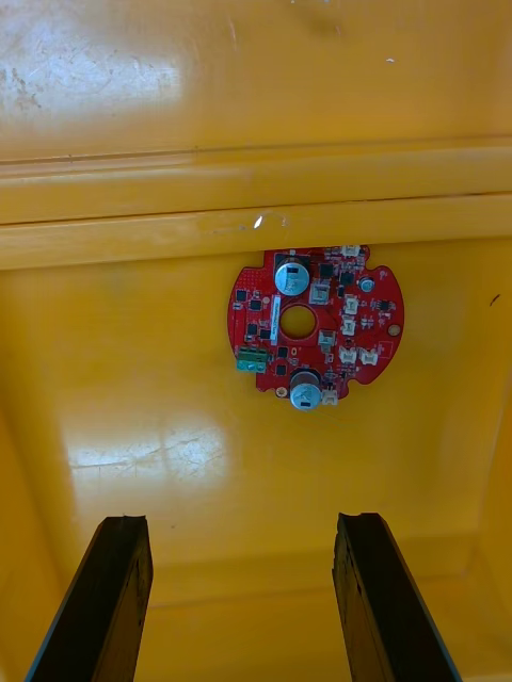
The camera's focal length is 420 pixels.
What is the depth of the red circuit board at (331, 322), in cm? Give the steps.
Actual size ≈ 9.4 cm
Edge pixels: (227, 322), (403, 322)
Apparent size = 403 - 227 = 176 px
Distance = focal length · actual size / apparent size = 420 · 9.4 / 176 = 22.4 cm
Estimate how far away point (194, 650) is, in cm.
28.5
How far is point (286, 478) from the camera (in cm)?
26.8
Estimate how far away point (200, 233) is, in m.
0.145
